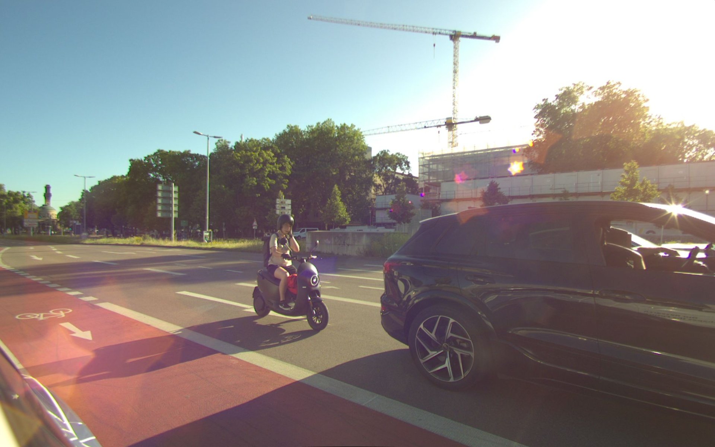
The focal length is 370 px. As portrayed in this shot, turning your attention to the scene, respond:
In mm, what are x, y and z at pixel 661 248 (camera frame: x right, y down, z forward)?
(3066, 249, 3685)

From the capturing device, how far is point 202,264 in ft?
52.0

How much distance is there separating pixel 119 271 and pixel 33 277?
2376mm

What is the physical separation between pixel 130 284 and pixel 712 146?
69.1 m

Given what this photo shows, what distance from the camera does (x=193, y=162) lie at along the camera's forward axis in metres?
76.6

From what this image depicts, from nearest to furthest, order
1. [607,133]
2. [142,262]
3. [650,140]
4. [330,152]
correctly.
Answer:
[142,262] → [650,140] → [607,133] → [330,152]

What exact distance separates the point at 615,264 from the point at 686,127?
72593 mm

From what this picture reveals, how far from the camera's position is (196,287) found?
9495 mm

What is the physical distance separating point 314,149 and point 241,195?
64.1ft

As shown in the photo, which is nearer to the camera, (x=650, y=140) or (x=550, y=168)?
(x=650, y=140)

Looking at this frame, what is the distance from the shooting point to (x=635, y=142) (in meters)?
52.3

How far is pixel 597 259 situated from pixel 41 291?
37.7ft

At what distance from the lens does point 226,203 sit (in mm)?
60646

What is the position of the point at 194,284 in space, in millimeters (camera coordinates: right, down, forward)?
(-4229, 1628, 9985)

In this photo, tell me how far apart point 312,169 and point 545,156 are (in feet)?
145

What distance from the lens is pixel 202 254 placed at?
69.5ft

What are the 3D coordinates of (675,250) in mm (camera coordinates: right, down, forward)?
(3212, 277, 3686)

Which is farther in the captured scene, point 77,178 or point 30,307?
point 77,178

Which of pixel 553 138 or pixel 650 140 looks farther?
pixel 553 138

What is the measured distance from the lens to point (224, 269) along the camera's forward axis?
13503mm

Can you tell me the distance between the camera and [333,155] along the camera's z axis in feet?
258

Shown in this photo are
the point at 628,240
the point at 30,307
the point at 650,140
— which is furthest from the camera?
the point at 650,140

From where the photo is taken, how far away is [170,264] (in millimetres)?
15754
